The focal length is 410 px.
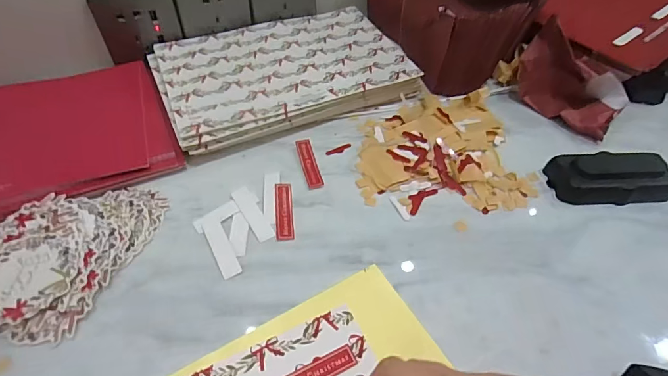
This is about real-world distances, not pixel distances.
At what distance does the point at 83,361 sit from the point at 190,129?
205 mm

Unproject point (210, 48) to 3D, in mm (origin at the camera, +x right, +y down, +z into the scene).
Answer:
(-144, -162, 472)

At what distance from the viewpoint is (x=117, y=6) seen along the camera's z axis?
437 millimetres

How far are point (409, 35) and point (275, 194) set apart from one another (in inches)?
11.07

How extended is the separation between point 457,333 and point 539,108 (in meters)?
0.288

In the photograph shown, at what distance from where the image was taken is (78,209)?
337mm

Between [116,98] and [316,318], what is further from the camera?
[116,98]

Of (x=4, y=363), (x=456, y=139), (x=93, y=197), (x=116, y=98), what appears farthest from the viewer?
(x=116, y=98)

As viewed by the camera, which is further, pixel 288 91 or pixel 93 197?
pixel 288 91

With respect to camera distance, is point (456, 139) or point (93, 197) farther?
point (456, 139)

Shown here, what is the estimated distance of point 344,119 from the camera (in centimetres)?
44.5

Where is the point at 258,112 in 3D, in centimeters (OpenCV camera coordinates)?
(-7.4, -7.4, 39.6)

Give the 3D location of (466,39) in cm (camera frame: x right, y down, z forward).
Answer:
(13.8, -15.5, 42.1)

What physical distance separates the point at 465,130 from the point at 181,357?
0.325 meters

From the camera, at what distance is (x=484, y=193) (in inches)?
14.61

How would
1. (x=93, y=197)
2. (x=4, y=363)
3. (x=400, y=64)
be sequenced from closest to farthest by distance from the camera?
(x=4, y=363)
(x=93, y=197)
(x=400, y=64)

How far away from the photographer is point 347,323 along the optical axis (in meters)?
0.292

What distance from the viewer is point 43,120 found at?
1.550 feet

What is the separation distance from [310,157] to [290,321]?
0.162 metres

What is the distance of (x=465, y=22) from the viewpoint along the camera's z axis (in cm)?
41.0

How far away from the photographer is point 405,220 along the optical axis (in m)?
0.352

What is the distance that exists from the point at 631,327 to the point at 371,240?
19.7 centimetres

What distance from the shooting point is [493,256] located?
1.089ft
